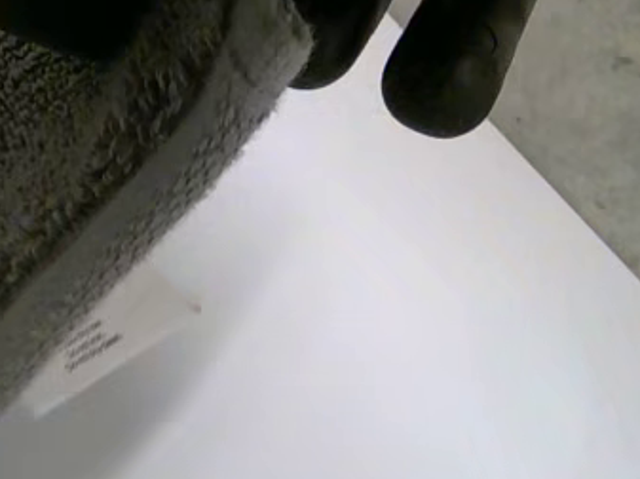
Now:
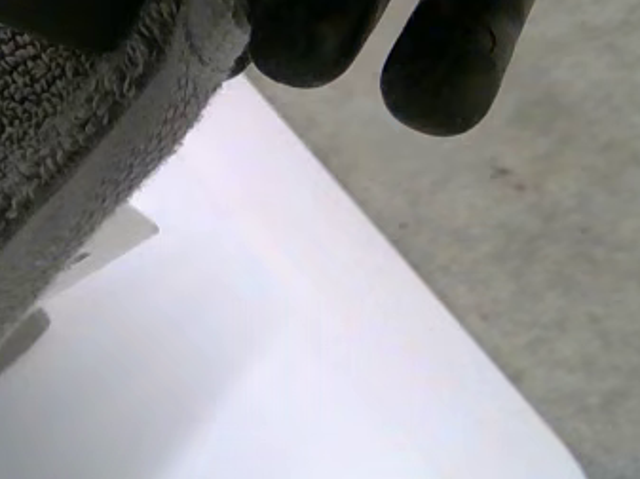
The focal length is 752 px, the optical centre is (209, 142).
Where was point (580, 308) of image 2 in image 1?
out of view
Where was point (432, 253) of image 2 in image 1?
[548, 145]
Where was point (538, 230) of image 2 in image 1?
out of view
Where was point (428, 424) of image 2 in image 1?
[565, 308]
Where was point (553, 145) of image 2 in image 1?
out of view
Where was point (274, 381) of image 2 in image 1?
[432, 271]
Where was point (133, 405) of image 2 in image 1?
[325, 298]
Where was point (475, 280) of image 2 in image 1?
[593, 170]
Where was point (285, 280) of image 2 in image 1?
[424, 176]
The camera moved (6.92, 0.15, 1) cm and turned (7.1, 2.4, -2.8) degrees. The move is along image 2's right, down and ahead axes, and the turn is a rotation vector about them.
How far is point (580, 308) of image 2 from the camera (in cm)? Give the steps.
Same point in image 1: out of view, so can't triangulate
Estimated depth: about 56.5 cm
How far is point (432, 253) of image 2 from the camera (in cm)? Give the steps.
Same point in image 1: (548, 145)
Lens distortion: small
With the camera's turn undone = (548, 145) rotated by (-7.1, -2.4, 2.8) degrees = (511, 254)
Shift in x = 511 - 432 = 79 px
Pixels from centre = 511 - 209 = 302 px
Depth = (focal length * move right - pixels from centre * move ahead) / shift = (752 * 6.92 - 302 * 1) / 79 = (5203.84 - 302) / 79 = 4901.84 / 79 = 62.0 cm
